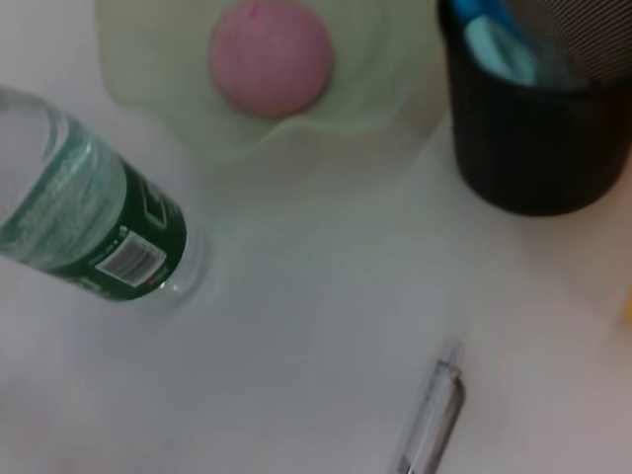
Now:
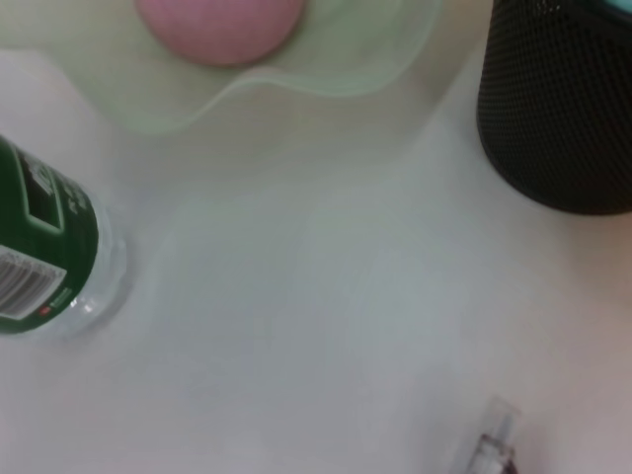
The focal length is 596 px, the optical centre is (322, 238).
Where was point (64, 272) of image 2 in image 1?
[165, 255]
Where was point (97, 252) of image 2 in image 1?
[185, 244]
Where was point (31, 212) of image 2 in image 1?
[147, 211]
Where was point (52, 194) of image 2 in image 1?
[159, 201]
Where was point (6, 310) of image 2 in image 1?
[128, 278]
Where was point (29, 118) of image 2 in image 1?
[131, 157]
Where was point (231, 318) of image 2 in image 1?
[276, 294]
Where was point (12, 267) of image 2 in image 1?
[135, 246]
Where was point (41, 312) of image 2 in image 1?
[149, 283]
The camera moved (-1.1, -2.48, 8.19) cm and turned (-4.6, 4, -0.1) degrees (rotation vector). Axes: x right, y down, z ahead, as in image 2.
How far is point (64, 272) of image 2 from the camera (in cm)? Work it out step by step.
Match in image 1: (165, 255)
Lens distortion: small
Corrected for the turn = (165, 255) rotated by (4.6, -4, 0.1) degrees = (119, 207)
Parallax in y = 207 - 272 = -65 px
Pixels from centre = 207 - 238 = -31 px
Depth = (focal length × move down - pixels from centre × move ahead) / parallax = (596 × (-2.48) - (-31) × 8.19) / (-65) = (-1478.08 - (-253.89)) / (-65) = -1224.19 / (-65) = 18.8 cm
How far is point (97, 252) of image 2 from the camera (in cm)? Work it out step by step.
Match in image 1: (185, 244)
Lens distortion: small
Corrected for the turn = (185, 244) rotated by (4.6, -4, 0.1) degrees = (140, 195)
Parallax in y = 195 - 252 = -57 px
Pixels from centre = 195 - 238 = -43 px
Depth = (focal length × move down - pixels from centre × move ahead) / parallax = (596 × (-2.48) - (-43) × 8.19) / (-57) = (-1478.08 - (-352.17)) / (-57) = -1125.91 / (-57) = 19.8 cm
